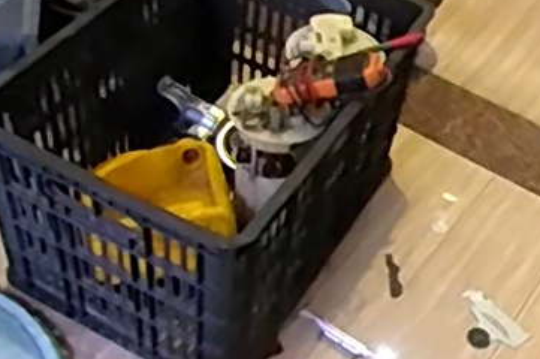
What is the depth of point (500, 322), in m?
1.12
